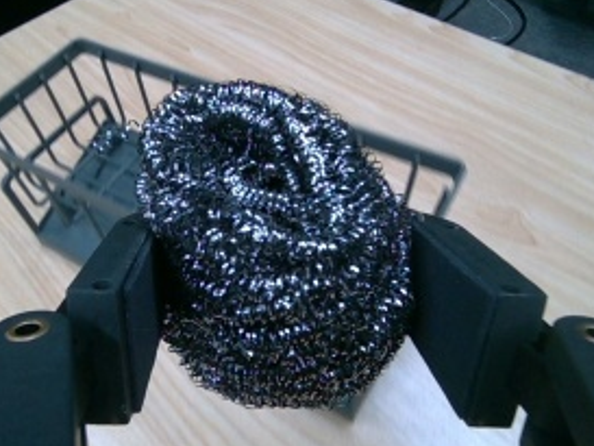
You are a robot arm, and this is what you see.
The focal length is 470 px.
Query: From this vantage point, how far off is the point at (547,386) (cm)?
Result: 7.0 centimetres or so.
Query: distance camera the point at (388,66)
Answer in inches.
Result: 16.3 inches from the camera.
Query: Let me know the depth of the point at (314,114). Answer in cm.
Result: I'd estimate 9.5 centimetres.
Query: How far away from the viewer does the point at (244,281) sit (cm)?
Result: Around 8.0 centimetres.
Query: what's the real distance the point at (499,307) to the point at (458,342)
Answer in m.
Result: 0.012 metres or so.
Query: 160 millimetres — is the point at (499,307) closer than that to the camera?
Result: yes
